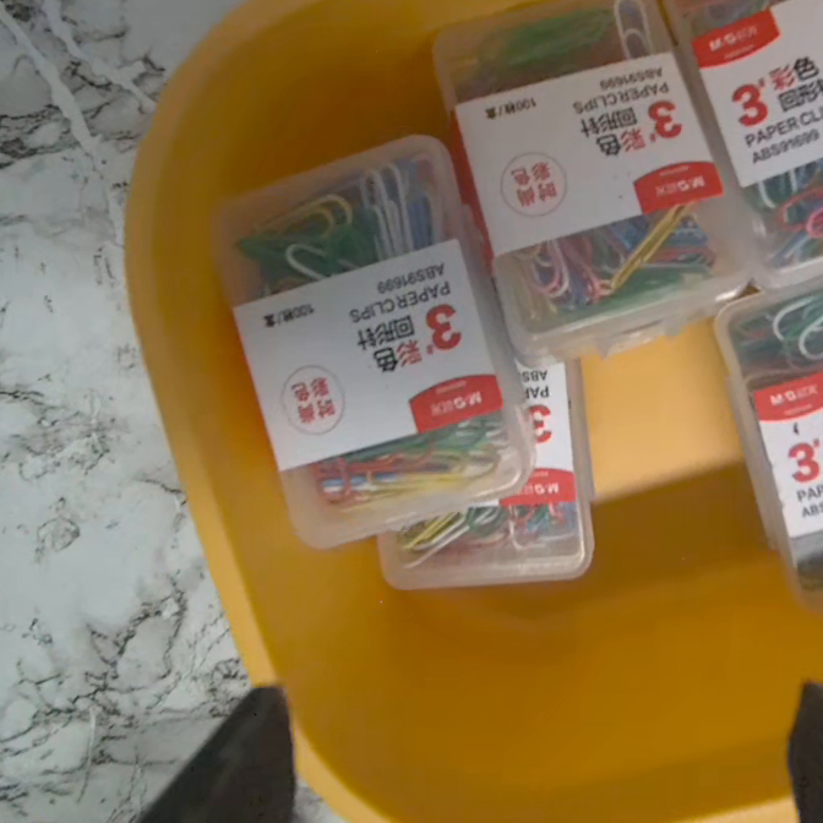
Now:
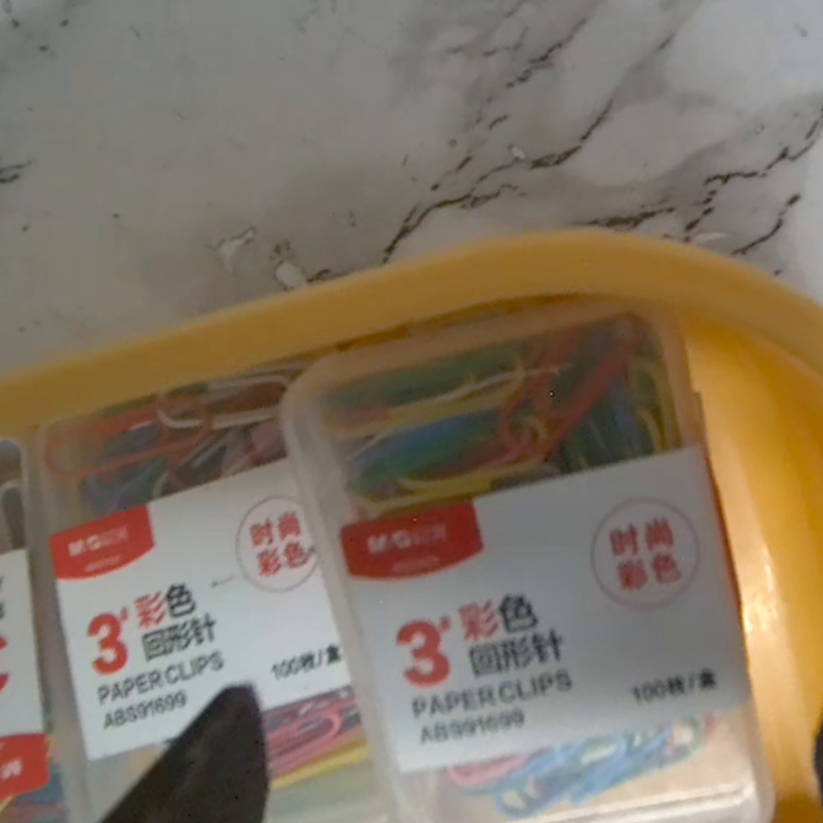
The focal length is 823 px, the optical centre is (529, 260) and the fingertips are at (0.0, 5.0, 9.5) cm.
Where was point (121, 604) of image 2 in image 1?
[758, 76]
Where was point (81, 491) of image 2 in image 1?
[698, 22]
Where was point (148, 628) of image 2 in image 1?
[782, 90]
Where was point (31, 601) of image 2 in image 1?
[684, 83]
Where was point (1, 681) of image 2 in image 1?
[677, 129]
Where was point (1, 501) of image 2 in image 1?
[628, 40]
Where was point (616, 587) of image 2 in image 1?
out of view
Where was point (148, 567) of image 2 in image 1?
[775, 50]
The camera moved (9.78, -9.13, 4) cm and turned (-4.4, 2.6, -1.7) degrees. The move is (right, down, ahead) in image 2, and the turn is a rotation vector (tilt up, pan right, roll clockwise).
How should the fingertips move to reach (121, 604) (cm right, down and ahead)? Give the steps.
Match in image 1: (758, 76)
Lens distortion: small
With the camera's turn undone = (758, 76) rotated by (4.4, -2.6, 1.7) degrees = (729, 17)
Disparity in x = 729 - 121 = 608 px
Pixels from centre = 729 - 529 = 200 px
Depth = (focal length * move right - pixels from centre * move ahead) / disparity = (823 * 9.78 - 200 * 4) / 608 = (8048.94 - 800) / 608 = 7248.94 / 608 = 11.9 cm
Right of the camera ≈ -5.9 cm
Down from the camera ≈ 4.7 cm
Offset = (right, down, depth) - fingertips = (-5.9, 4.7, 11.9) - (0.0, 5.0, 9.5) = (-5.9, -0.3, 2.4) cm
Would the fingertips close on that exact spot? no
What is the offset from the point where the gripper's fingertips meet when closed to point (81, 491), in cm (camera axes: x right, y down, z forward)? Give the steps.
Match in image 1: (698, 22)
Lens distortion: small
With the camera's turn undone = (698, 22) rotated by (4.4, -2.6, 1.7) degrees = (671, -41)
Disparity in x = 671 - 81 = 590 px
Pixels from centre = 671 - 529 = 142 px
Depth = (focal length * move right - pixels from centre * move ahead) / disparity = (823 * 9.78 - 142 * 4) / 590 = (8048.94 - 568) / 590 = 7480.94 / 590 = 12.7 cm
Right of the camera ≈ -6.9 cm
Down from the camera ≈ 3.3 cm
Offset = (right, down, depth) - fingertips = (-6.9, 3.3, 12.7) - (0.0, 5.0, 9.5) = (-6.9, -1.7, 3.2) cm
Would the fingertips close on that exact spot? no
